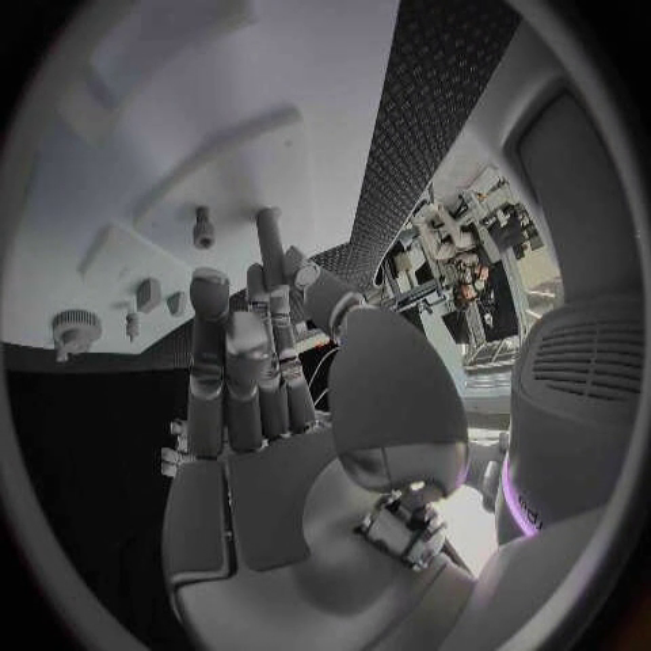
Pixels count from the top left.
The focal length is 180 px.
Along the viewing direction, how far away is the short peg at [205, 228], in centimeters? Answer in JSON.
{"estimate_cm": 8.7}
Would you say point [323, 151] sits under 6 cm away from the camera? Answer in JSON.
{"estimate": false}
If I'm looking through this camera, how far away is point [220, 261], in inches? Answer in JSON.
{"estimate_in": 5.9}
